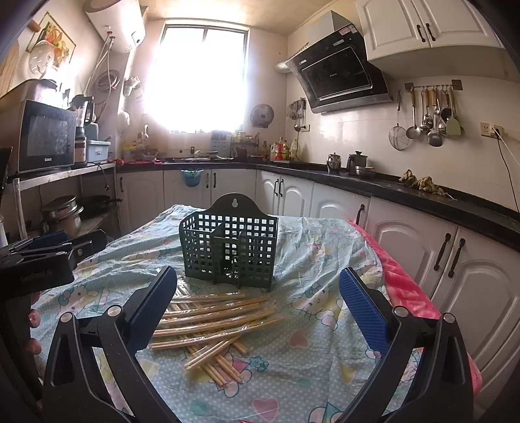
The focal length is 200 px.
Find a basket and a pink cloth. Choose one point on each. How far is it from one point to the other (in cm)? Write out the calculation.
Basket: at (228, 241), depth: about 33.8 cm
Pink cloth: at (405, 293), depth: about 31.2 cm
Offset in the image plane: about 38.1 cm
Depth offset = 33.8 - 31.2 = 2.6 cm
Total distance = sqrt(offset in the image plane^2 + depth offset^2) = sqrt(38.1^2 + 2.6^2) = 38.2 cm
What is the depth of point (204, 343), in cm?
21.9
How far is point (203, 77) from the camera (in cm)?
189.7
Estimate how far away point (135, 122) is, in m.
1.674
